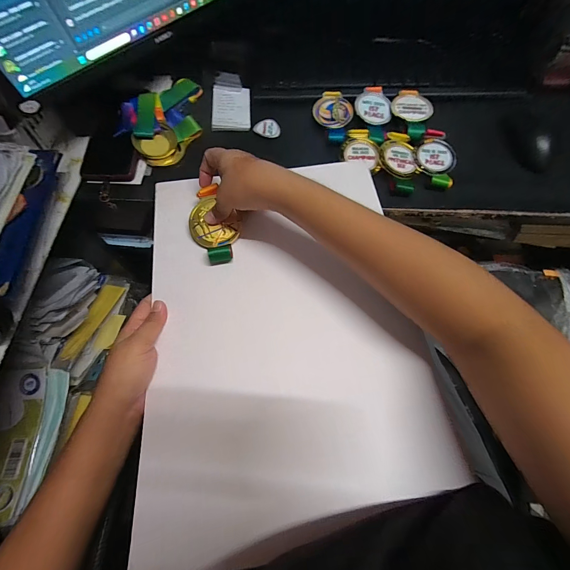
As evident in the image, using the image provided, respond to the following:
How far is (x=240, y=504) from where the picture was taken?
255 millimetres

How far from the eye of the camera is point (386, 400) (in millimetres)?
290

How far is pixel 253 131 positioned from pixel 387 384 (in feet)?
1.378

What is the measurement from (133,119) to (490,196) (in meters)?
0.581

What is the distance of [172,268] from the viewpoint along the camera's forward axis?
0.355 m

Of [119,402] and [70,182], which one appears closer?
[119,402]

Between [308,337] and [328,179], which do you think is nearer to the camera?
[308,337]

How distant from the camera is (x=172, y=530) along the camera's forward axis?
9.46 inches

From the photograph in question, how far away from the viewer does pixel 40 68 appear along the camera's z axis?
13.99 inches

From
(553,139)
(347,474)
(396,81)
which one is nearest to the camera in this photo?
(347,474)

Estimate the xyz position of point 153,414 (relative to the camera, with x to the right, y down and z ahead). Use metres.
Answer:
(-0.129, 0.128, 0.289)

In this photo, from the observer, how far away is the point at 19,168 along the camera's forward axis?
363 millimetres

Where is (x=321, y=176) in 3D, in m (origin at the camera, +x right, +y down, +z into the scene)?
(0.052, -0.158, 0.426)

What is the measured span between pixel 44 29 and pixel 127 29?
0.099 metres

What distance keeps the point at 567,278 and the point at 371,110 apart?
45.4 centimetres

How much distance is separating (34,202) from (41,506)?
33.4cm

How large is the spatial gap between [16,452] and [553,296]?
0.966 metres

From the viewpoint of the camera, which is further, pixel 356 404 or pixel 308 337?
pixel 308 337

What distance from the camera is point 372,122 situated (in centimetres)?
46.6

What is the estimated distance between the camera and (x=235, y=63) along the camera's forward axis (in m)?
0.526

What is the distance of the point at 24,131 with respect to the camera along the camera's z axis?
411 mm

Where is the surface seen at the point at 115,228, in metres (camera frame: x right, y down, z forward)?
(-0.298, -0.099, 0.516)

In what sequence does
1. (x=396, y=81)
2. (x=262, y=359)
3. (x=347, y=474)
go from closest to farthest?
(x=347, y=474), (x=262, y=359), (x=396, y=81)
